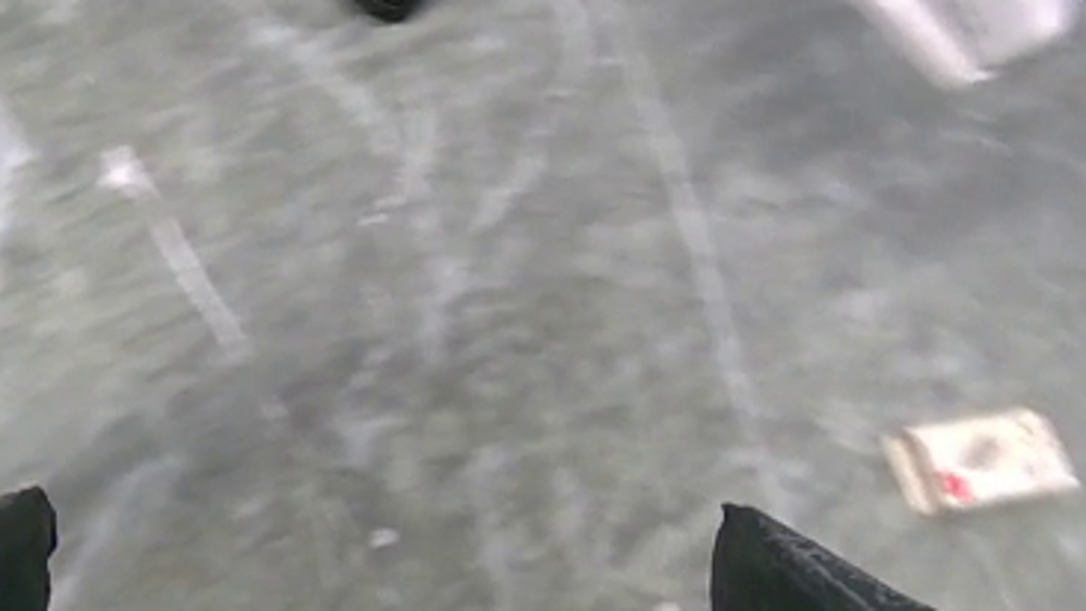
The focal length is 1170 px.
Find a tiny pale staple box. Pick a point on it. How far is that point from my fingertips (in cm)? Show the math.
Where the fingertips would meet: at (377, 528), depth: about 14.9 cm
Tiny pale staple box: at (992, 458), depth: about 41.0 cm
Forward = object depth - fingertip depth = 41.0 - 14.9 = 26.1 cm
Right of the fingertips: about 20.8 cm
Down from the fingertips: about 0.7 cm
Total distance = sqrt(forward^2 + right^2 + down^2) = sqrt(26.1^2 + 20.8^2 + 0.7^2) = 33.4 cm
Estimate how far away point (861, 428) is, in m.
0.424
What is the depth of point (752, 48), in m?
0.501
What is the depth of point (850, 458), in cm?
41.8
